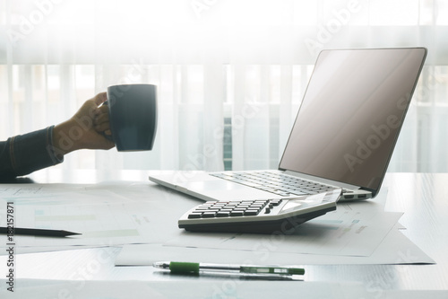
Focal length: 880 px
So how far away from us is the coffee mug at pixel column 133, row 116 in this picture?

The depth is 50.8 in.

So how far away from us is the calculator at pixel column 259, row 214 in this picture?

The depth is 37.5 in.

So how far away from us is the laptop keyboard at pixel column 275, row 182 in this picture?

The depth is 48.9 in.

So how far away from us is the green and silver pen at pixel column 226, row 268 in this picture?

The depth is 32.7 in.

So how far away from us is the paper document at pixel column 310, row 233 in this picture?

The depth is 37.5 in.

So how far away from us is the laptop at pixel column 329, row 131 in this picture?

The depth is 50.1 in.

